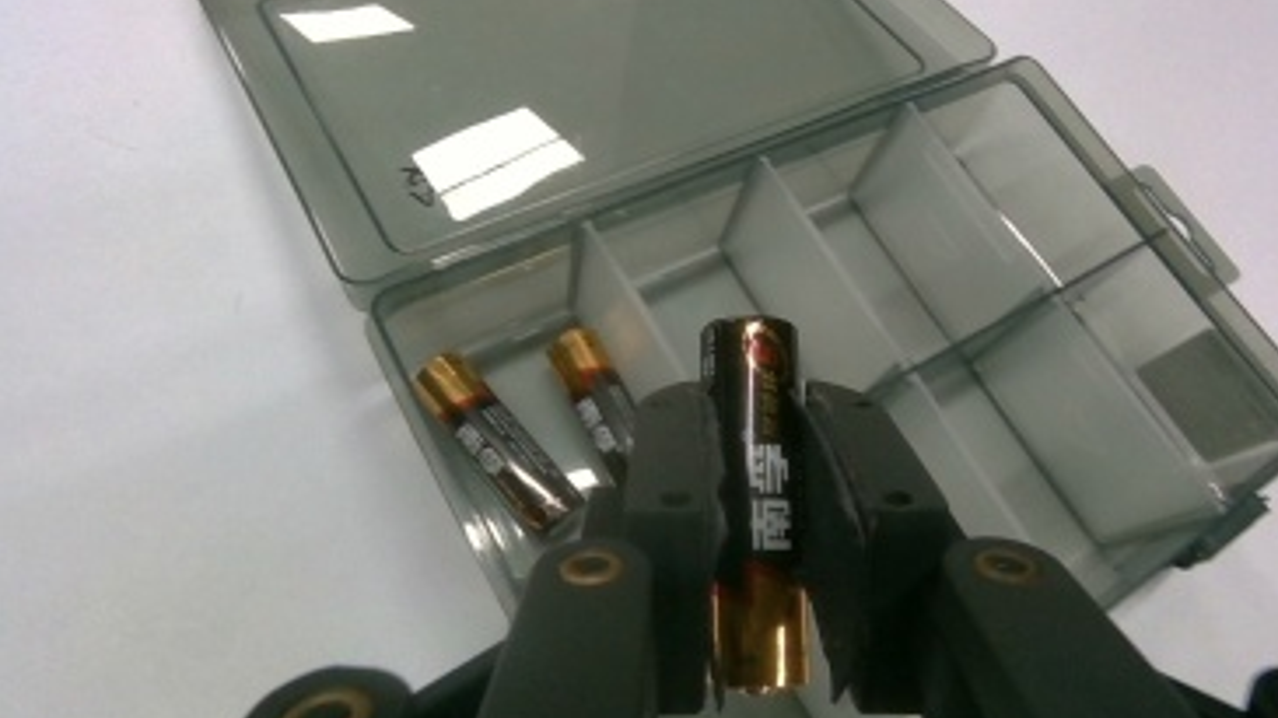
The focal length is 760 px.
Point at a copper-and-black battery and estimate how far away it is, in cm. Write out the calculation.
Pixel: (453, 394)
Endpoints: (428, 362), (561, 520)
Size in the image = √((561 − 428)² + (520 − 362)²) = 207 px
Real size ≈ 4.7 cm
Depth = focal length × real size / size in the image = 760 × 4.7 / 207 = 17.3 cm
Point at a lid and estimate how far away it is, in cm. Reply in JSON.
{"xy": [474, 103], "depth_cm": 22.2}
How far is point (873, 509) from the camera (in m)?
0.075
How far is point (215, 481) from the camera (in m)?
0.171
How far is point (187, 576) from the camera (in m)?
0.163
